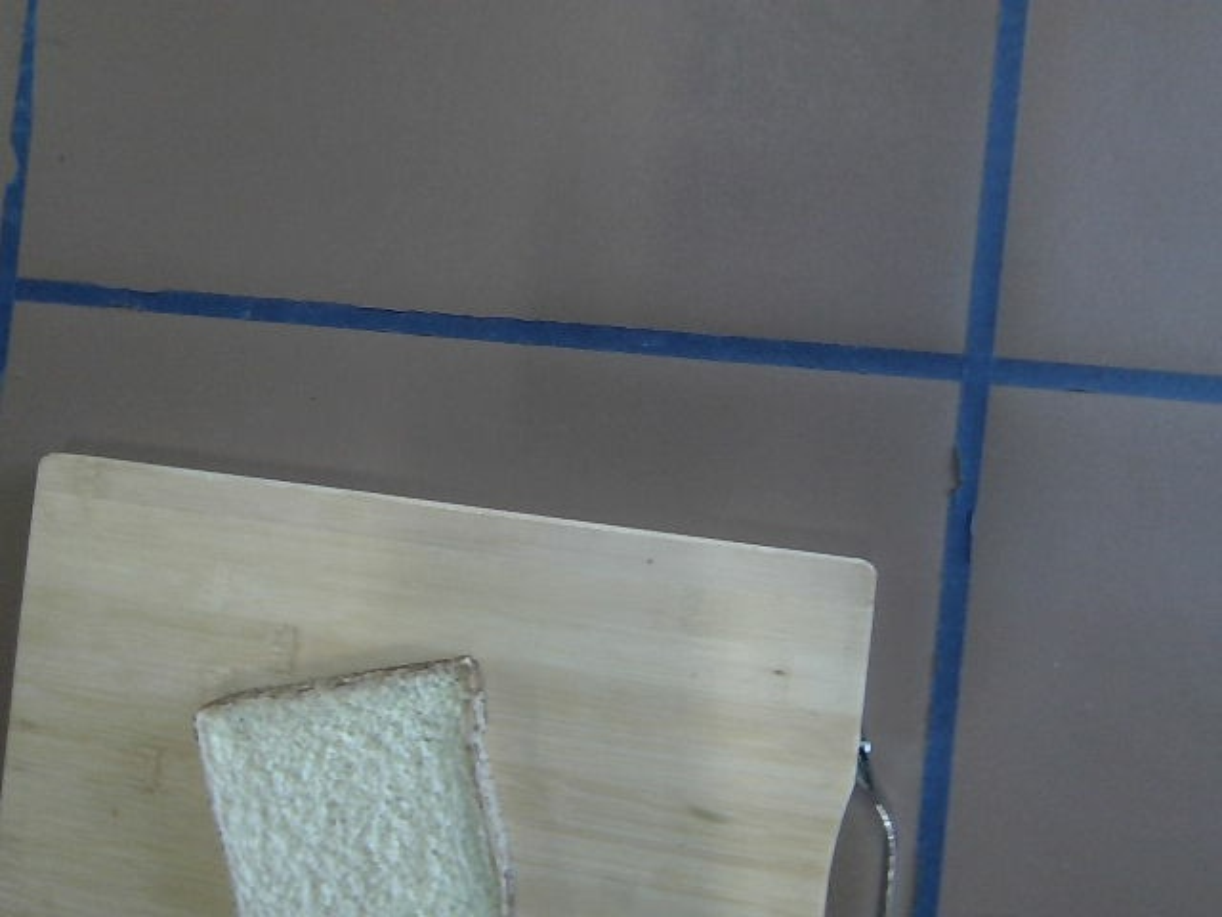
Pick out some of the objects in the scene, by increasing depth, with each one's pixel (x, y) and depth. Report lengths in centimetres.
wooden cutting board: [674, 719], 32.5 cm
white bread slice: [369, 793], 33.0 cm

